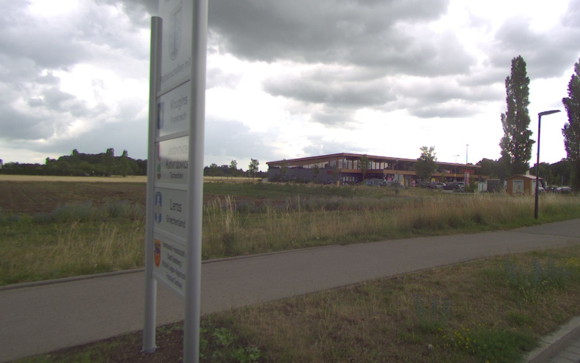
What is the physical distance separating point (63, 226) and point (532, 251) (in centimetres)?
1373

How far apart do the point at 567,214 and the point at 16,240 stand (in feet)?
64.4

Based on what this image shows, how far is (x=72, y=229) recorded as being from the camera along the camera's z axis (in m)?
12.4

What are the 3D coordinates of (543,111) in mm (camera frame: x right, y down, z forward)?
(9639, -2566, 14281)

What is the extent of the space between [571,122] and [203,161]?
5382 centimetres

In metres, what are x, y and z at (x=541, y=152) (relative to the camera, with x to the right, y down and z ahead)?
(9.70, -1.07, 14.43)

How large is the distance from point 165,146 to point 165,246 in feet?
17.9

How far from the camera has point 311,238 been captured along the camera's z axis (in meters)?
8.99

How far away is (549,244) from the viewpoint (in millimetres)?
8101

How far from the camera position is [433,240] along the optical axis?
30.4 feet

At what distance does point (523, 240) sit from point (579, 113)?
43.7 m

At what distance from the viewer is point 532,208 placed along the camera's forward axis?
48.1ft

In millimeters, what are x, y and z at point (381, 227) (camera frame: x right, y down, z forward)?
(2474, 1192, 10319)

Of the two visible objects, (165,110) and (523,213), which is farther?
(523,213)

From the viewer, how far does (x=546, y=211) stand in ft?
52.7

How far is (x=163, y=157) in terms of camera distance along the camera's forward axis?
3.09 meters

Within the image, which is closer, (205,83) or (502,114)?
(205,83)

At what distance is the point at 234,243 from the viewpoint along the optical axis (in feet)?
29.7

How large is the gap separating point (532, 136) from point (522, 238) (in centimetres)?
4642

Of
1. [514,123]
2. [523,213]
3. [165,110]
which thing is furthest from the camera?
[514,123]

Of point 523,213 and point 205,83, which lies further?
point 523,213

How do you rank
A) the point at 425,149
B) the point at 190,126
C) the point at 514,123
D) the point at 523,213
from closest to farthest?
the point at 190,126, the point at 523,213, the point at 514,123, the point at 425,149

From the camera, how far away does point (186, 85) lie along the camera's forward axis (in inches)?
88.6
